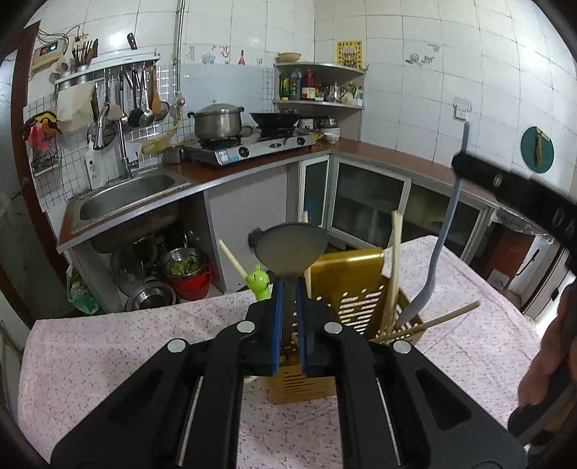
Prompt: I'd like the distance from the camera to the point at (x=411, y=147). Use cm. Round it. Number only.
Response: 150

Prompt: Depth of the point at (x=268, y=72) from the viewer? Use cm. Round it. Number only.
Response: 142

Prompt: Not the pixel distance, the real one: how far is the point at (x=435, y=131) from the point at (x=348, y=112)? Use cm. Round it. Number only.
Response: 78

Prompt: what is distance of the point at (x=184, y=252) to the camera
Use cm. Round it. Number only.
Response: 106

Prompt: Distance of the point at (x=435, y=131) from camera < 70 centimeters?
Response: No.

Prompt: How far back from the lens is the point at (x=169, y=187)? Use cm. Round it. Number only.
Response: 77

